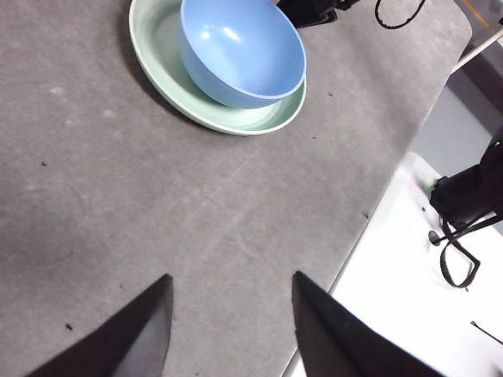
What does the arm have to do, in the gripper's frame, to bring its fingertips to the green plate near (154,15)?
3.3 inches left, then 3.9 inches up, then 13.2 inches forward
Please estimate the fingertips' distance from the blue bowl near (242,50).
14.7 inches
